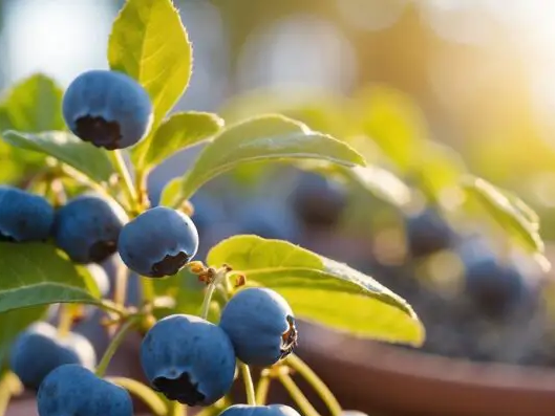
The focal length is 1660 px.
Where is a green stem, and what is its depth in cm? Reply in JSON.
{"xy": [317, 386], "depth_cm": 26.8}
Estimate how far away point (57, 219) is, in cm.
25.2
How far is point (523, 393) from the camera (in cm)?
37.5
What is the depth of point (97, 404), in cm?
23.5
